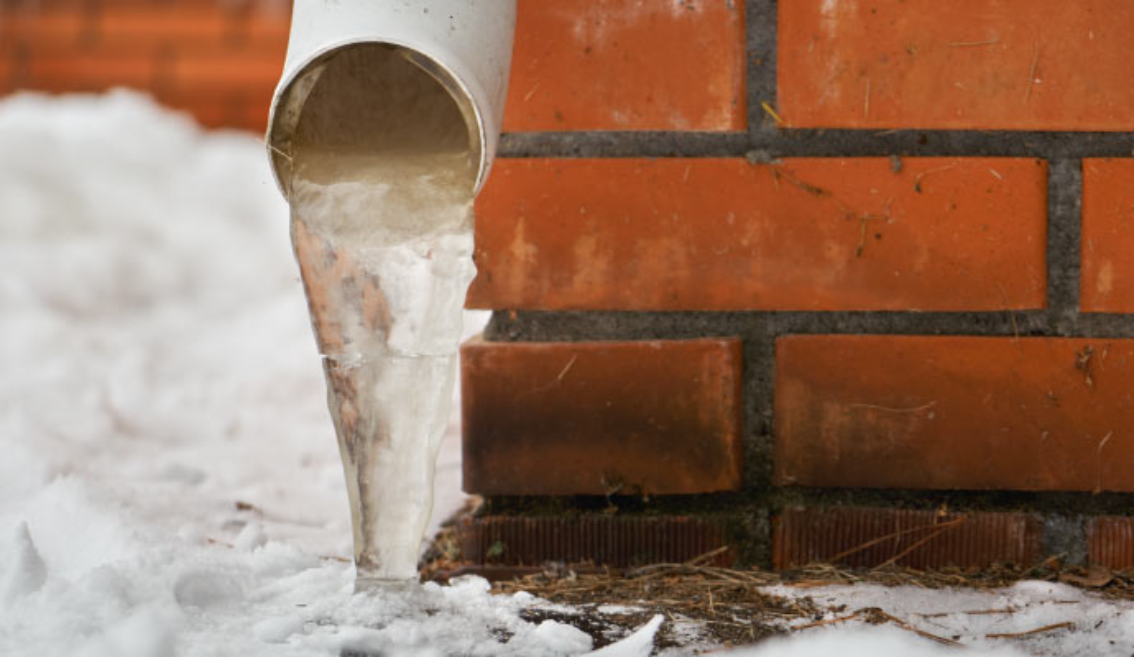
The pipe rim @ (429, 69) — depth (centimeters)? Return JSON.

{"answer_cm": 64.7}

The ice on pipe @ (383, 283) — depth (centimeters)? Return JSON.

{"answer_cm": 67.4}

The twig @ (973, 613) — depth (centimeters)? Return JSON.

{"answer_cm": 66.2}

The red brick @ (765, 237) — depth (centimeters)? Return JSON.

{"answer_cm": 74.2}

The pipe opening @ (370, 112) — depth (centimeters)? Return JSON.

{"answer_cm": 69.6}

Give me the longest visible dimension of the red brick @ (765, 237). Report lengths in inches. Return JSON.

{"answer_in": 10.1}

